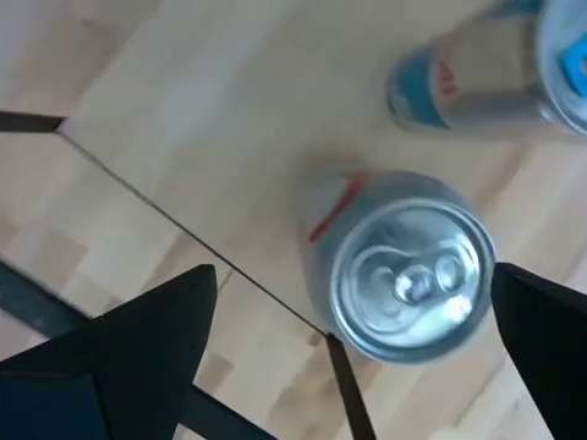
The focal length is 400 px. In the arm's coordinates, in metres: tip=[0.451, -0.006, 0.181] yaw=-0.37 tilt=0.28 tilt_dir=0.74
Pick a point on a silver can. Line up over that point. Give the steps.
Silver can: pixel (405, 284)
Where the gripper would land: (352, 276)
Gap right in the image: about 0.017 m
Gap up in the image: about -0.003 m
Image right, in the arm's axes = (cos(yaw), sin(yaw)) = (cos(-0.37), sin(-0.37)) = (0.932, -0.362)
Image up, in the arm's axes = (-sin(yaw), cos(yaw)) = (0.362, 0.932)
Move = gap right * image right + gap up * image up = 0.017 * (0.932, -0.362) + (-0.003) * (0.362, 0.932) = (0.015, -0.009) m
Goal = tip + move = (0.451, -0.006) + (0.015, -0.009) = (0.466, -0.015) m
Distance to move = sqrt(0.015^2 + (-0.009)^2) = 0.017 m
Lined up to begin with (within 0.02 m)? 0.017 < 0.02, so yes
